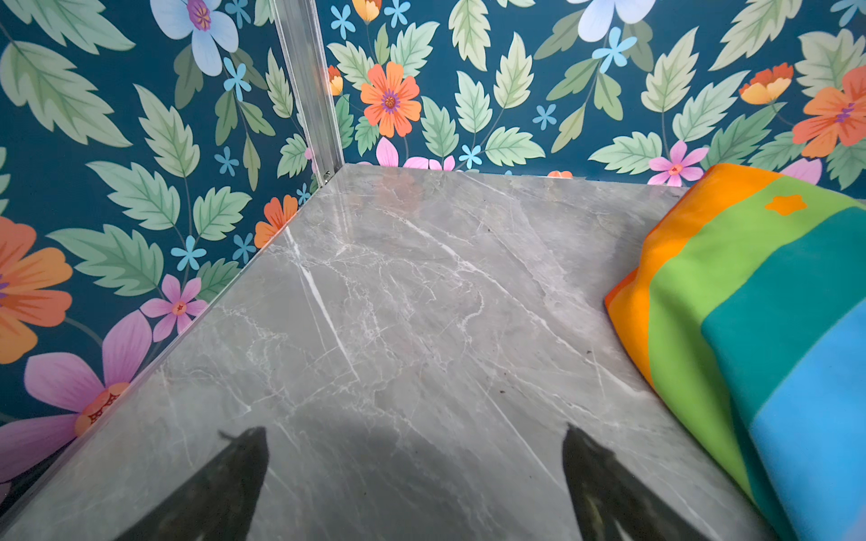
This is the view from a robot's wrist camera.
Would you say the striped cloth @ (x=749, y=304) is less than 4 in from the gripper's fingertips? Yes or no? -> No.
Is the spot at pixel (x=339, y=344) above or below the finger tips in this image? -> Above.
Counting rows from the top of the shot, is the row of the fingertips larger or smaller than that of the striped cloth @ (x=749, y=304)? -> Larger.
